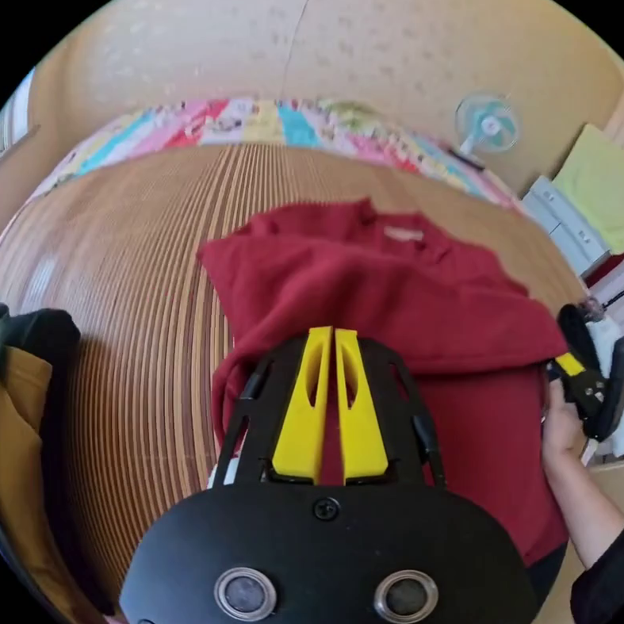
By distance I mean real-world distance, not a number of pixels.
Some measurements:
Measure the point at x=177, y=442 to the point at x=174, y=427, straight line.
1.4 cm
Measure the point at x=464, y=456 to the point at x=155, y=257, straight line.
46.6 cm
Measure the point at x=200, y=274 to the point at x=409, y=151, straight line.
103.1 cm
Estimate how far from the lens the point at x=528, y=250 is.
Estimated at 54.1 cm.
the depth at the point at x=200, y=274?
Approximately 26.3 cm.
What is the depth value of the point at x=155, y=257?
Roughly 26.5 cm.
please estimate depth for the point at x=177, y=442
Approximately 16.2 cm.
